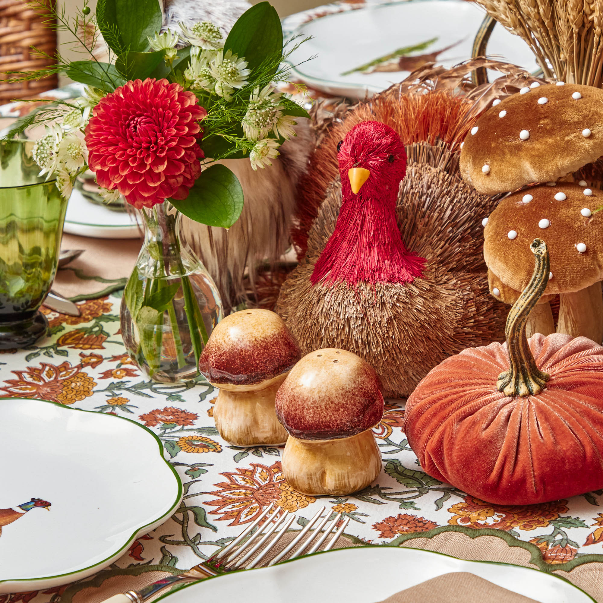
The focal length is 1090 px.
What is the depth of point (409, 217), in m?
0.666
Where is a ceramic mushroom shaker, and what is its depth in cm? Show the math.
Position in the image: (330, 422)
Edges: (329, 494), (331, 348)
Span in pixels = √((331 - 329)² + (494 - 348)²) = 146 px
Real span ≈ 7.6 cm
Depth = focal length × real span / span in pixels = 1090 × 7.6 / 146 = 56.7 cm
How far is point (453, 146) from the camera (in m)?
0.671
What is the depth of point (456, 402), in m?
0.570
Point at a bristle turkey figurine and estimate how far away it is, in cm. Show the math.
Position in the image: (392, 263)
Edges: (383, 123), (402, 393)
Span in pixels = √((402 - 383)² + (393 - 123)²) = 271 px
Real span ≈ 16.2 cm
Depth = focal length × real span / span in pixels = 1090 × 16.2 / 271 = 65.2 cm
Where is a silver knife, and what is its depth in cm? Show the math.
Position in the image: (61, 304)
Edges: (45, 297), (79, 313)
Span in pixels = √((79 - 45)² + (313 - 297)²) = 38 px
Real span ≈ 2.7 cm
Depth = focal length × real span / span in pixels = 1090 × 2.7 / 38 = 77.4 cm
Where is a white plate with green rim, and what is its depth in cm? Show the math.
Position in the image: (98, 220)
Edges: (67, 211), (140, 232)
Span in pixels = √((140 - 67)² + (232 - 211)²) = 76 px
Real span ≈ 6.1 cm
Depth = focal length × real span / span in pixels = 1090 × 6.1 / 76 = 87.5 cm
